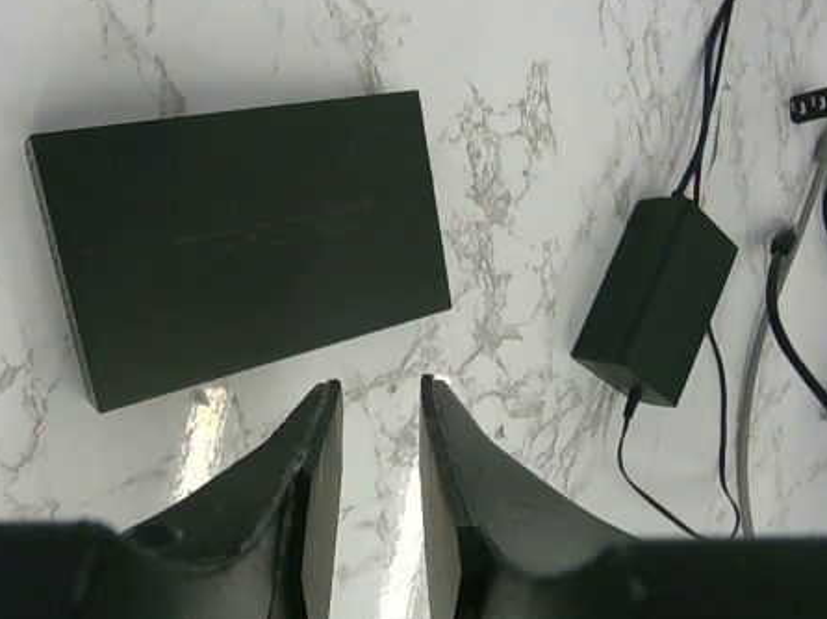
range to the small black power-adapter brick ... 39.2cm
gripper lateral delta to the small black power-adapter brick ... Right 15.1cm
